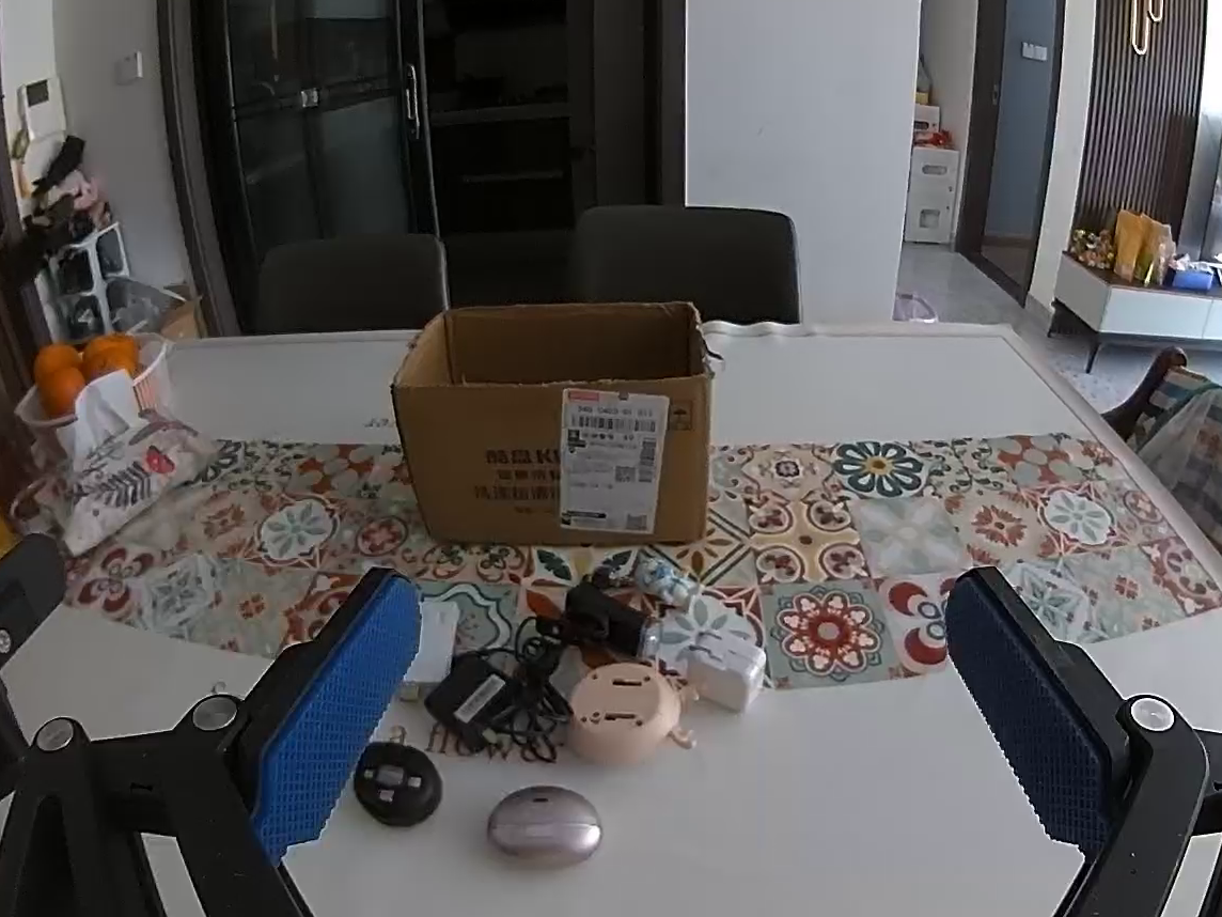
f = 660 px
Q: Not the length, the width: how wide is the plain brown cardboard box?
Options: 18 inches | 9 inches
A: 9 inches
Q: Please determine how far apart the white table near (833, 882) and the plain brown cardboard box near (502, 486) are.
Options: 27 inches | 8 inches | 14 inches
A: 14 inches
